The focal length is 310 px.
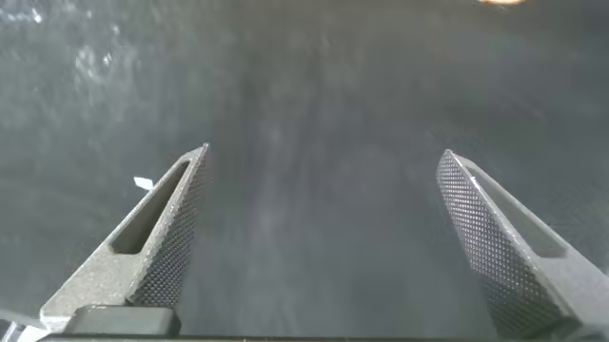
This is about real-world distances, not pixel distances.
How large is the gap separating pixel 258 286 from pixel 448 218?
214 millimetres

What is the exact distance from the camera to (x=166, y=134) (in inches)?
13.67

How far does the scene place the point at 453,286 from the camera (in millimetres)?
316

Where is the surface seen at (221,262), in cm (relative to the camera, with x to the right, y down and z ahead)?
(-9.0, 9.8, 34.1)

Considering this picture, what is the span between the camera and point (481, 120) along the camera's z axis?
31.4cm

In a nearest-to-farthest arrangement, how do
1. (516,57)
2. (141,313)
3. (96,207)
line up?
(141,313)
(516,57)
(96,207)

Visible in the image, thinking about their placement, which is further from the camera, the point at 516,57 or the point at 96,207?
the point at 96,207

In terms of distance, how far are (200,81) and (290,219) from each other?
0.603 feet

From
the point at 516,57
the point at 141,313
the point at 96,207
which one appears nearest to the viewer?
the point at 141,313

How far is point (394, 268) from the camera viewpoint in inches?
12.68

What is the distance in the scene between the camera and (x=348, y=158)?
0.328 meters

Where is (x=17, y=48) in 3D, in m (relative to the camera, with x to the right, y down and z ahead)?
(-0.340, -0.150, 0.365)

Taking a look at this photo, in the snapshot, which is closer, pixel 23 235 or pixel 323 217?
pixel 323 217

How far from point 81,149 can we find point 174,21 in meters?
0.184

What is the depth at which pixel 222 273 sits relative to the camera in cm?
34.1

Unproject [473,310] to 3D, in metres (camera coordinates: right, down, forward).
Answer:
(0.175, 0.139, 0.314)

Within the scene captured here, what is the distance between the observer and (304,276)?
1.087 feet

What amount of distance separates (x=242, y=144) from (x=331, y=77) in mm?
121

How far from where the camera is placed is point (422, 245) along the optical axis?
319 mm

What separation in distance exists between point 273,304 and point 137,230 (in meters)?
0.275

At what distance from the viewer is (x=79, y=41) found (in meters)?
0.358

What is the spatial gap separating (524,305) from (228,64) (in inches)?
13.15
